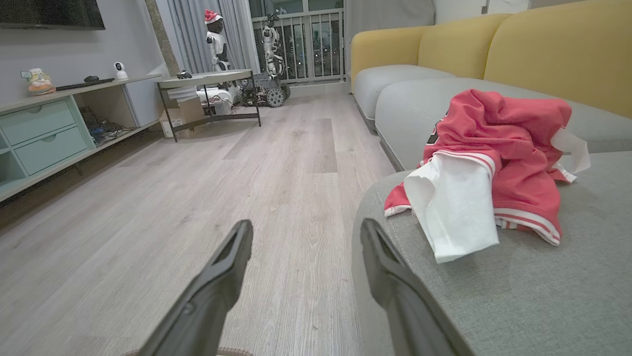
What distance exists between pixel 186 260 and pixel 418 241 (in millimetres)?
791

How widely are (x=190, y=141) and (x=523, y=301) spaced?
2.31m

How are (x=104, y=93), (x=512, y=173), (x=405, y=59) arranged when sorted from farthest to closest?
1. (x=405, y=59)
2. (x=104, y=93)
3. (x=512, y=173)

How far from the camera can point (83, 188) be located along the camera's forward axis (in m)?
1.51

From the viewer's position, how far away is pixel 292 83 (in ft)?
12.81

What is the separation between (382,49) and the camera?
105.78 inches

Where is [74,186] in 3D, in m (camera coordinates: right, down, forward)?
(-1.477, 0.049, 1.574)

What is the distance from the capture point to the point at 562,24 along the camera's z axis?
1039 millimetres

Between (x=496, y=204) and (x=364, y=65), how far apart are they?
272.0 centimetres

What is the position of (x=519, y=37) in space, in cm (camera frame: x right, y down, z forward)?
(95.3, -65.7, 130.0)

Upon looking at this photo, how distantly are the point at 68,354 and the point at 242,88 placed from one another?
323.9cm

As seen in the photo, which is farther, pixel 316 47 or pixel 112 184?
pixel 316 47

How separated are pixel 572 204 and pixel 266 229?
2.766 ft

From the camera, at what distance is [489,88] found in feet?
3.75

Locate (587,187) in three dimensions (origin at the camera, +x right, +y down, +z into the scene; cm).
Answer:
(40.6, 1.5, 41.2)

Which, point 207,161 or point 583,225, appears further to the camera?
point 207,161

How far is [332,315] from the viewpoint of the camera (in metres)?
0.66

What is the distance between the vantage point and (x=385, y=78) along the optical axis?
6.060 feet

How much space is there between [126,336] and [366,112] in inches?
69.17

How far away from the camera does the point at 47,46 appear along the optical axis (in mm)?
1675

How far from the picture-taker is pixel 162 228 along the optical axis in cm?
107.1

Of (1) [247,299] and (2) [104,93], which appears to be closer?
(1) [247,299]

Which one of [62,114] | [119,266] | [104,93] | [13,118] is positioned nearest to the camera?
[119,266]
